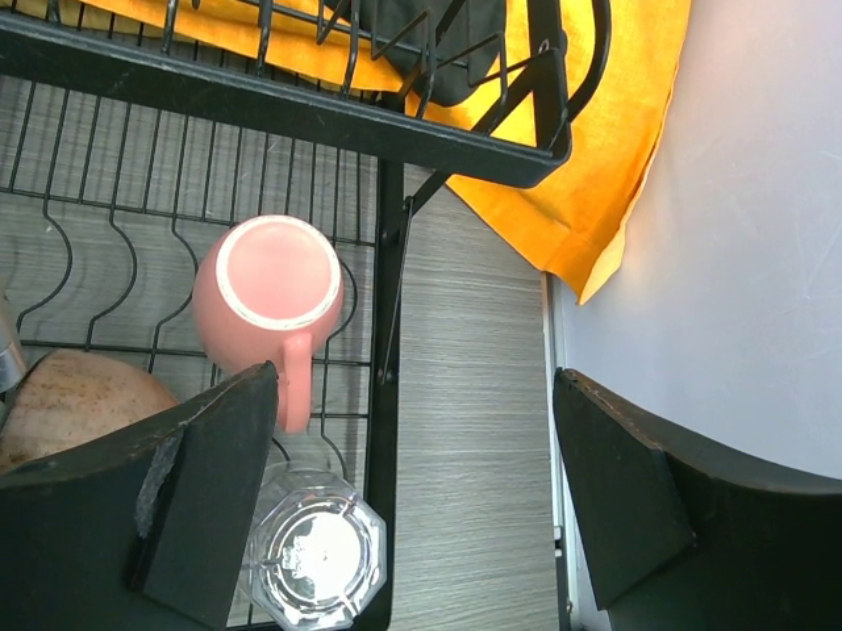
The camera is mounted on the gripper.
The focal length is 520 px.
(1) If I crop the image to keep only what lies right of the gripper, will the pink mug still be in the crop?
Solution: No.
(2) When the pink mug is dragged toward the photo's centre, which side of it trails, right or left?
Solution: Left.
